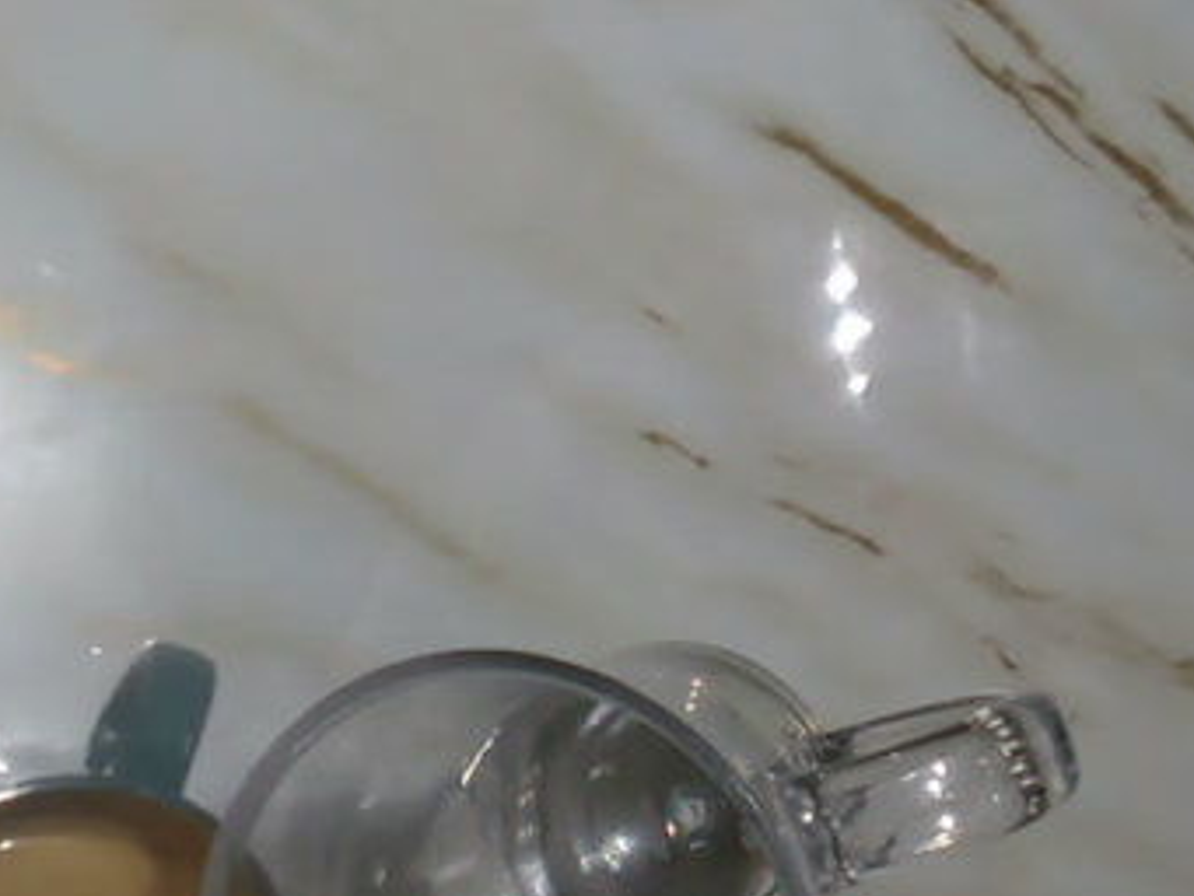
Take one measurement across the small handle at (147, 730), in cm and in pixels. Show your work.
True span ≈ 3.0 cm
Endpoints: (129, 785), (176, 645)
Span in pixels = √((176 - 129)² + (785 - 645)²) = 148 px
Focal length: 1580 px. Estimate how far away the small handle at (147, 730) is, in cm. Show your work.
Distance = focal length × true span / span in pixels = 1580 × 3.0 / 148 = 32.0 cm
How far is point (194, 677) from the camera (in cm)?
30.6
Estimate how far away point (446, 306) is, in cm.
41.6
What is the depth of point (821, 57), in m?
0.461
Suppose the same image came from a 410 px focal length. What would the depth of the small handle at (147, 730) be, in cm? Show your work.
Distance = focal length × true span / span in pixels = 410 × 3.0 / 148 = 8.3 cm
